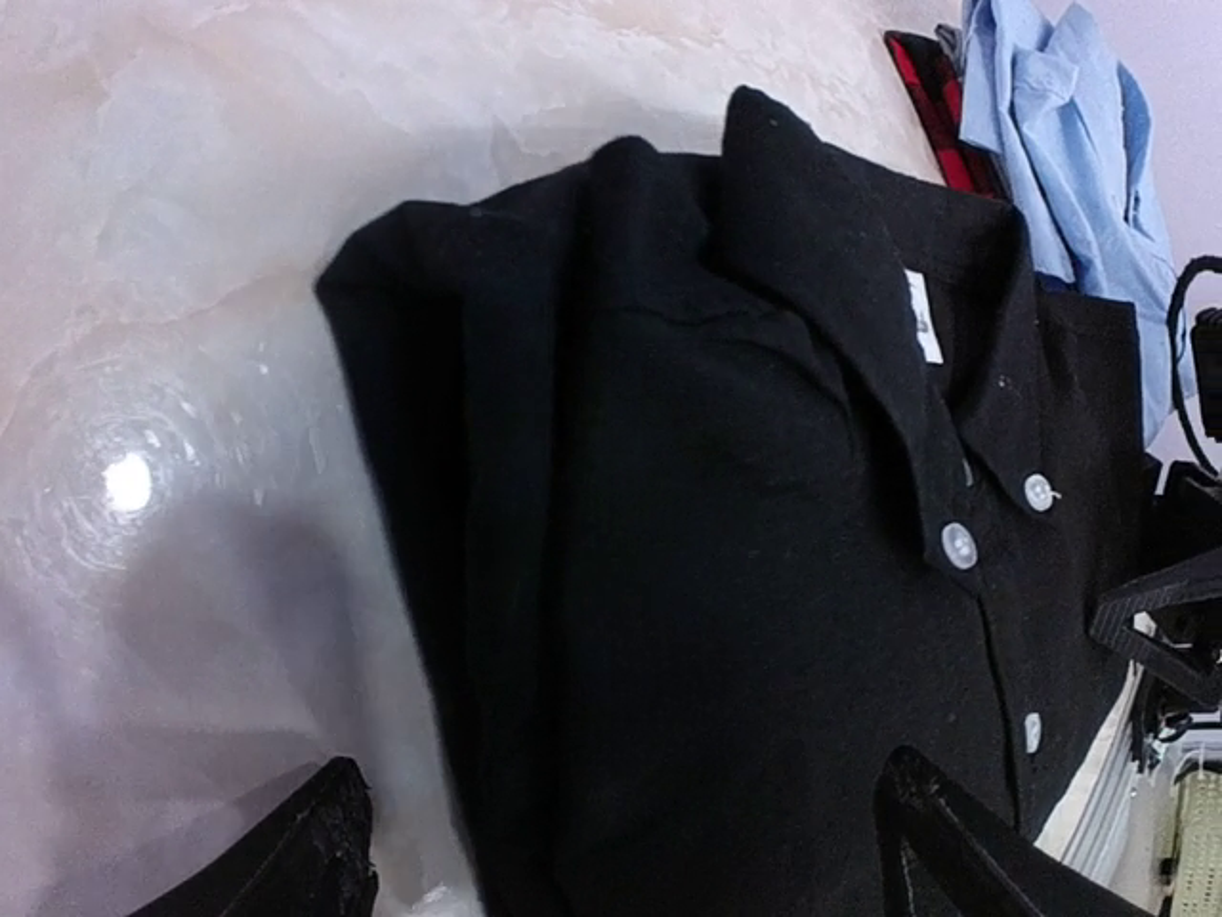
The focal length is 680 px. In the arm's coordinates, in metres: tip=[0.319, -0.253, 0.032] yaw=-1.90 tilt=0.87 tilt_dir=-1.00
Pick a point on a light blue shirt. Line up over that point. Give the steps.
Light blue shirt: at (1054, 106)
Going straight down, the gripper lands at: (611, 789)
Error right in the picture ≈ 0.227 m
Error up in the picture ≈ 0.232 m
Picture right, in the arm's axes = (cos(yaw), sin(yaw)) = (cos(-1.90), sin(-1.90)) = (-0.323, -0.946)
Picture up, in the arm's axes = (-sin(yaw), cos(yaw)) = (0.946, -0.323)
Move = error right × picture right + error up × picture up = 0.227 × (-0.323, -0.946) + 0.232 × (0.946, -0.323) = (0.146, -0.290) m
Goal = tip + move = (0.319, -0.253) + (0.146, -0.290) = (0.465, -0.543) m
Length of the move = √(0.146² + (-0.290)²) = 0.325 m
Lined up before the move (within 0.02 m)? 0.325 ≥ 0.02, so no
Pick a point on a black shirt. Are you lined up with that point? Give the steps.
Black shirt: at (732, 549)
Going straight down, the gripper lands at: (611, 789)
Error right in the picture ≈ 0.019 m
Error up in the picture ≈ 0.038 m
Picture right, in the arm's axes = (cos(yaw), sin(yaw)) = (cos(-1.90), sin(-1.90)) = (-0.323, -0.946)
Picture up, in the arm's axes = (-sin(yaw), cos(yaw)) = (0.946, -0.323)
Move = error right × picture right + error up × picture up = 0.019 × (-0.323, -0.946) + 0.038 × (0.946, -0.323) = (0.030, -0.030) m
Goal = tip + move = (0.319, -0.253) + (0.030, -0.030) = (0.349, -0.283) m
Length of the move = √(0.030² + (-0.030)²) = 0.042 m
Lined up (within 0.02 m)? 0.042 ≥ 0.02, so no
